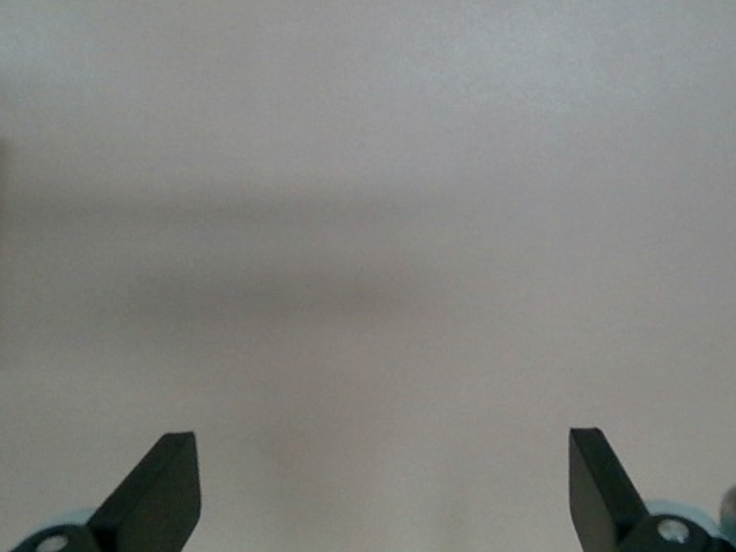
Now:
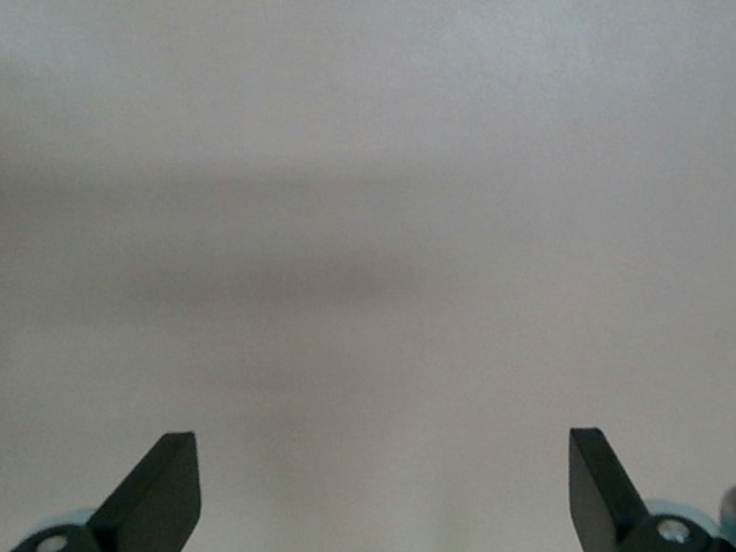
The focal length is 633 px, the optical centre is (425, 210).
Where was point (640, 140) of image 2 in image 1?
[641, 153]
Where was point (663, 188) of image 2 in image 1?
[663, 199]
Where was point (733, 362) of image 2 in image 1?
[731, 370]
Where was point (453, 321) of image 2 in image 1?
[458, 327]
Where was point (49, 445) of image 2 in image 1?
[57, 447]
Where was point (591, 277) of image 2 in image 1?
[593, 285]
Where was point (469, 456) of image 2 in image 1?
[472, 461]
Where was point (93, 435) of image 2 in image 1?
[101, 437]
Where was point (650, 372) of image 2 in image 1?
[650, 379]
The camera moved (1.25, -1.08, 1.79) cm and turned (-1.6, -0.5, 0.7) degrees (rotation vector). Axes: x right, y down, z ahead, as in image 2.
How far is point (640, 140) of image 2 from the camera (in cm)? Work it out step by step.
Same point in image 1: (641, 153)
Lens distortion: small
With the camera's turn undone = (641, 153) rotated by (1.6, 0.5, -0.7) degrees = (647, 132)
Shift in y = 132 − 140 = -8 px, too small to triangulate
Depth ≈ 61.6 cm
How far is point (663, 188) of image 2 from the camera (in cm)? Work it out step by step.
Same point in image 1: (663, 199)
Lens distortion: small
With the camera's turn undone = (663, 199) rotated by (1.6, 0.5, -0.7) degrees = (669, 178)
Shift in y = 178 − 188 = -10 px
Pixels from centre = 178 − 210 = -32 px
Depth = (focal length × move down − pixels from centre × move ahead) / shift = (633 × (-1.08) − (-32) × 1.79) / (-10) = (-683.64 − (-57.28)) / (-10) = -626.36 / (-10) = 62.6 cm
